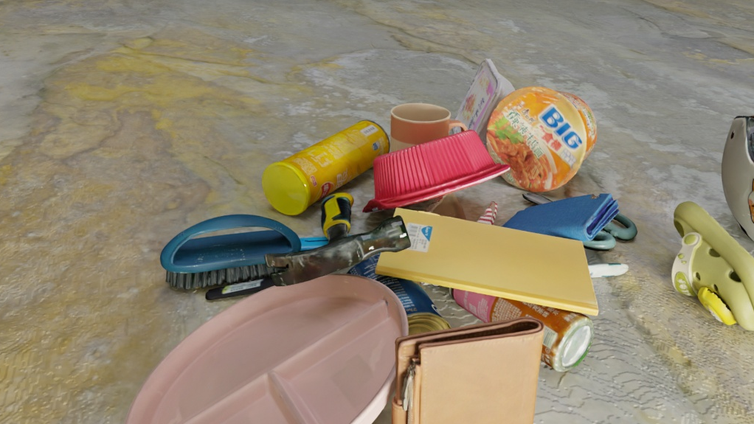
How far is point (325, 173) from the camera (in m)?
0.898
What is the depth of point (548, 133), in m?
0.945
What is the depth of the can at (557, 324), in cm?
66.1
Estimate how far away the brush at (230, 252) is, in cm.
71.5
